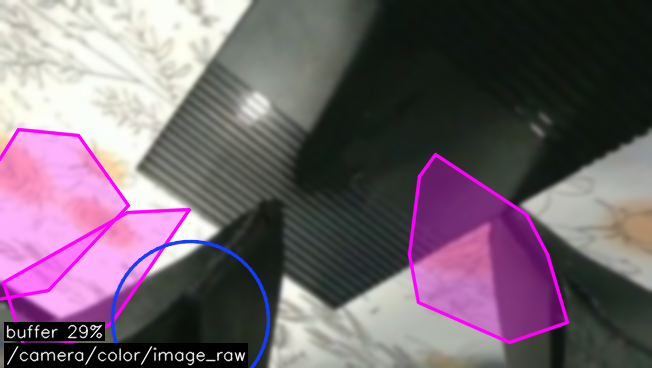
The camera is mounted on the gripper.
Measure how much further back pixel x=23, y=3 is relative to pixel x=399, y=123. 6.4 cm
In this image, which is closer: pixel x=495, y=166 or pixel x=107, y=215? pixel x=495, y=166
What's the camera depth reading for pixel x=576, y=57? 9.9 cm
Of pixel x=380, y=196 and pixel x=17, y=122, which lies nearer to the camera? pixel x=380, y=196
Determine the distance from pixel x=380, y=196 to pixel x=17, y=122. 15.2 cm
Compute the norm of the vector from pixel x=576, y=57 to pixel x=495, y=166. 2.8 cm
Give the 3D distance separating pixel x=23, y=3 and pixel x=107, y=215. 9.3 cm
